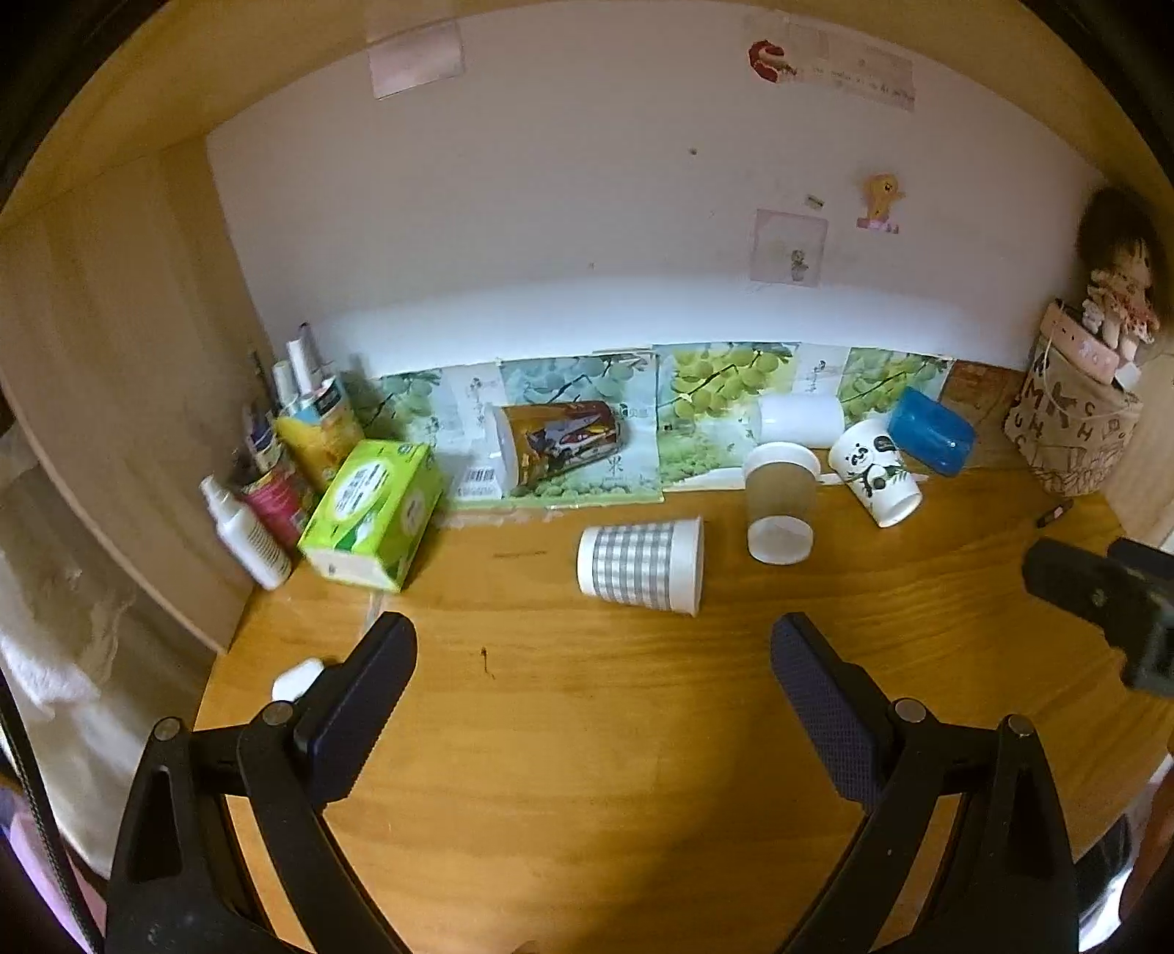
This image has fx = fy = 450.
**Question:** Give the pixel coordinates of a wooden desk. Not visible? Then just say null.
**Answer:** [587, 734]

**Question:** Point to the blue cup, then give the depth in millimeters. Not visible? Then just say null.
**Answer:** [930, 430], 386 mm

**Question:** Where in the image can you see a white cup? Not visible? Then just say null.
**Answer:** [801, 420]

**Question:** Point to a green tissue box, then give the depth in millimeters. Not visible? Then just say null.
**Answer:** [372, 511], 344 mm

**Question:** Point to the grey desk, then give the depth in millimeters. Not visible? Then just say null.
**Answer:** null

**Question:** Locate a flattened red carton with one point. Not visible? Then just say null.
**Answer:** null

